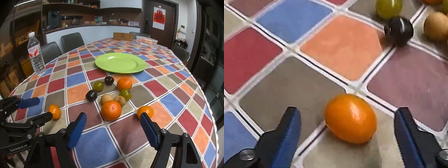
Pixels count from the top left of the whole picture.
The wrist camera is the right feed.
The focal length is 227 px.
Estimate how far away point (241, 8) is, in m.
0.263
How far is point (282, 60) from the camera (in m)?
0.199
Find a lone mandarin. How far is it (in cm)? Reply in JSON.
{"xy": [350, 118], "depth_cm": 13.2}
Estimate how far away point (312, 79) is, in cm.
18.3
